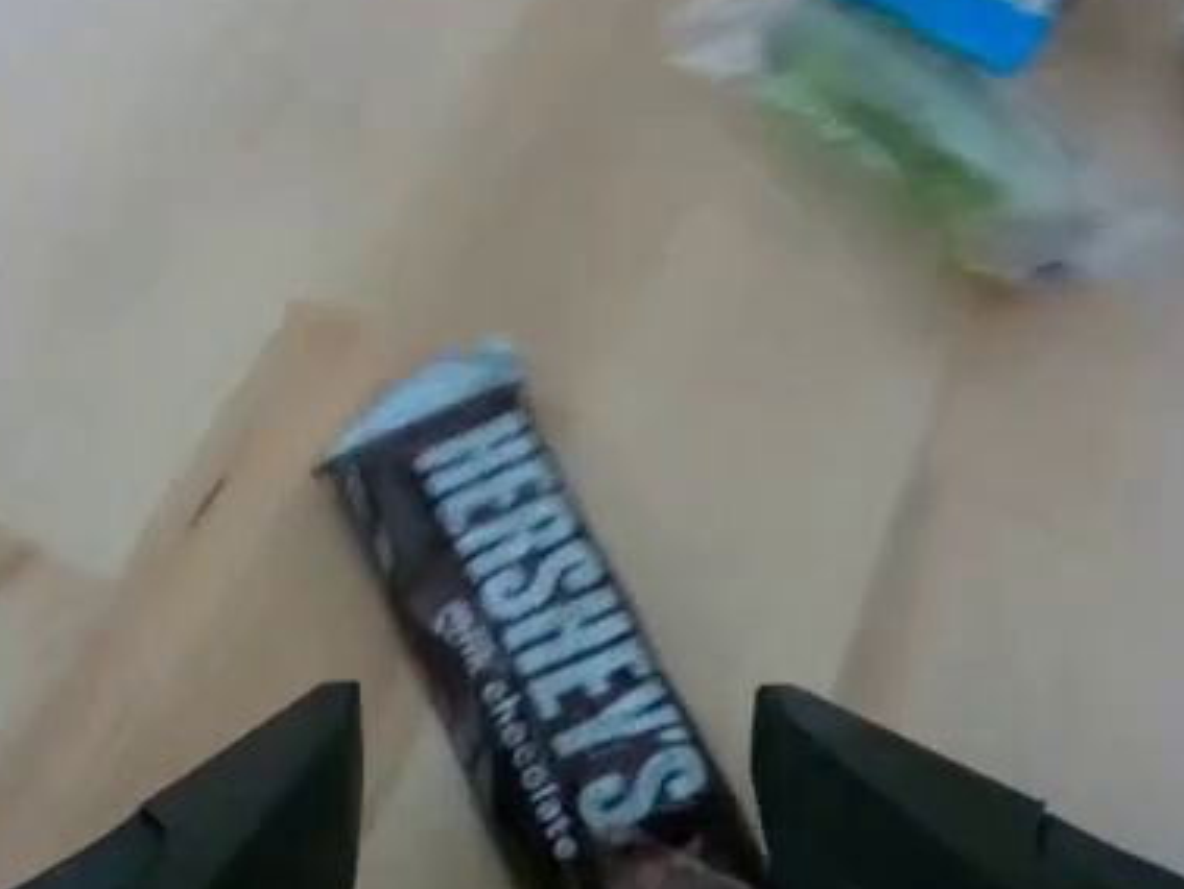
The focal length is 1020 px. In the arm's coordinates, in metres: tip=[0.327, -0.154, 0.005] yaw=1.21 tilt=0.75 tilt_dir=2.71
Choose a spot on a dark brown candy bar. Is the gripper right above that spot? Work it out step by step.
Dark brown candy bar: pixel (602, 793)
Going straight down, the gripper lands at: (558, 735)
Gap right in the picture ≈ 0.005 m
Gap up in the picture ≈ -0.005 m
Picture right, in the arm's axes = (cos(yaw), sin(yaw)) = (cos(1.21), sin(1.21)) = (0.353, 0.936)
Picture up, in the arm's axes = (-sin(yaw), cos(yaw)) = (-0.936, 0.353)
Move = gap right · picture right + gap up · picture up = 0.005 · (0.353, 0.936) + (-0.005) · (-0.936, 0.353) = (0.006, 0.003) m
Goal = tip + move = (0.327, -0.154) + (0.006, 0.003) = (0.333, -0.151) m
Length of the move = √(0.006² + 0.003²) = 0.007 m
Lined up (within 0.02 m)? 0.007 < 0.02, so yes
